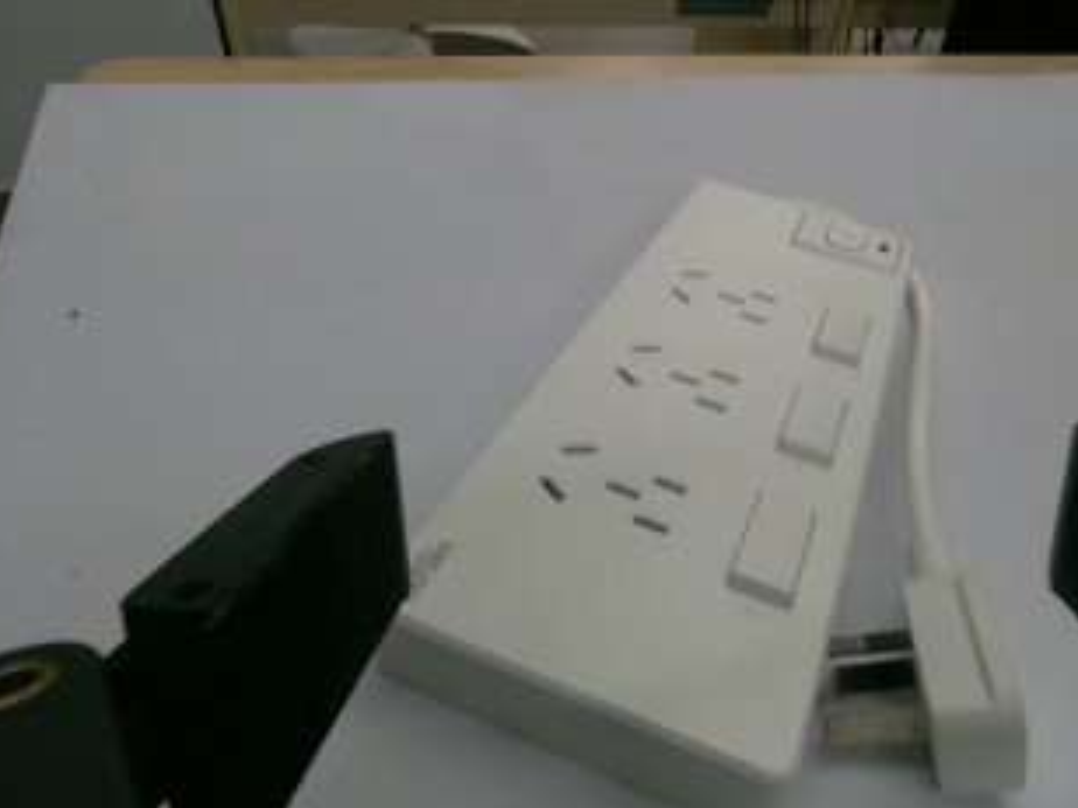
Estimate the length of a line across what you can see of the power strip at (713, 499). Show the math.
Real span ≈ 8.4 cm
Endpoints: (497, 435), (849, 540)
Apparent span = √((849 - 497)² + (540 - 435)²) = 367 px
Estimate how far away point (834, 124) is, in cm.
41.9
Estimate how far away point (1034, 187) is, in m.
0.39
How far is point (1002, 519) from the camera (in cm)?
21.3
